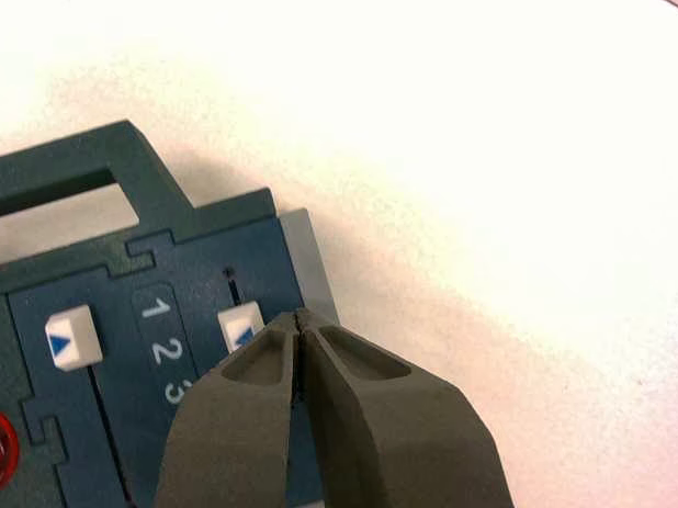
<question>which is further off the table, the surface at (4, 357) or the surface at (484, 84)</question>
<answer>surface at (4, 357)</answer>
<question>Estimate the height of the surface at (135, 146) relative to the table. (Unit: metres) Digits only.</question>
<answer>0.086</answer>
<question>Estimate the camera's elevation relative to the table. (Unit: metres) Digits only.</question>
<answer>0.249</answer>
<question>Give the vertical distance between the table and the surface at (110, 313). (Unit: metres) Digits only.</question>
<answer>0.088</answer>
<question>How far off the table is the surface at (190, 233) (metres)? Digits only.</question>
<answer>0.087</answer>
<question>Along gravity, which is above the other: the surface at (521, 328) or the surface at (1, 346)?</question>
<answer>surface at (1, 346)</answer>
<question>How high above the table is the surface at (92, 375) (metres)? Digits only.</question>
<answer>0.086</answer>
